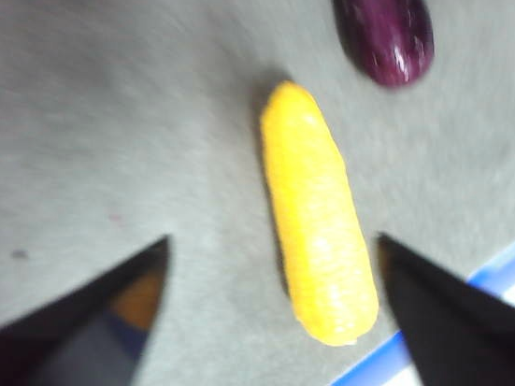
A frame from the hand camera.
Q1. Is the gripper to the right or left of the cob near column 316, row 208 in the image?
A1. left

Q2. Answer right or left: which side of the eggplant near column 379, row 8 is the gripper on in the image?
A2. left

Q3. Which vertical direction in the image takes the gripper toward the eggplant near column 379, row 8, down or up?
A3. up

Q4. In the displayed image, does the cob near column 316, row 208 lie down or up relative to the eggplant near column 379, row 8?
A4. down

